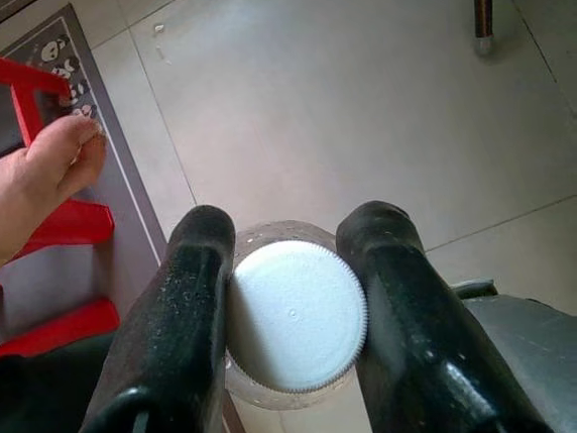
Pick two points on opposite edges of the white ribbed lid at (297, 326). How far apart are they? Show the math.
True span ≈ 2.6 cm
Opposite edges: (297, 241), (297, 391)
Apparent span = 391 − 241 = 150 px
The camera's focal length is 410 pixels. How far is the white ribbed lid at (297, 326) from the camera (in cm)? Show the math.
Distance = focal length × true span / apparent span = 410 × 2.6 / 150 = 7.1 cm
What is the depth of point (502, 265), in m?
0.578
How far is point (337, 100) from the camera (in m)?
0.649
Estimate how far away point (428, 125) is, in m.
0.606
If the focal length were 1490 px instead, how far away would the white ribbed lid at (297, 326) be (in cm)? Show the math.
Distance = focal length × true span / apparent span = 1490 × 2.6 / 150 = 25.8 cm
